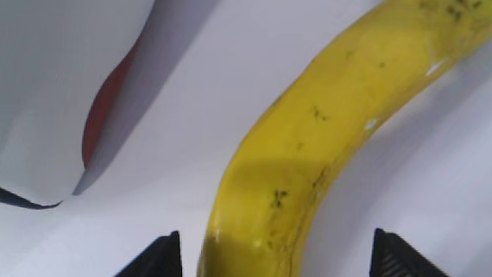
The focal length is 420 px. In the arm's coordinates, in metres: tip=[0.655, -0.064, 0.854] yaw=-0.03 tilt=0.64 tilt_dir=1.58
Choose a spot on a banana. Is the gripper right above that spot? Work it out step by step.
Banana: at (428, 26)
Spot straight below the gripper: (274, 261)
Gap right in the picture: about 0.051 m
Gap up in the picture: about 0.075 m
Picture right, in the arm's axes = (cos(yaw), sin(yaw)) = (cos(-0.03), sin(-0.03)) = (1.000, -0.030)
Picture up, in the arm's axes = (-sin(yaw), cos(yaw)) = (0.030, 1.000)
Move = gap right * picture right + gap up * picture up = 0.051 * (1.000, -0.030) + 0.075 * (0.030, 1.000) = (0.053, 0.073) m
New position = tip + move = (0.655, -0.064) + (0.053, 0.073) = (0.708, 0.009) m
Length of the move = sqrt(0.053^2 + 0.073^2) = 0.090 m
Lined up (within 0.02 m)? 0.090 >= 0.02, so no
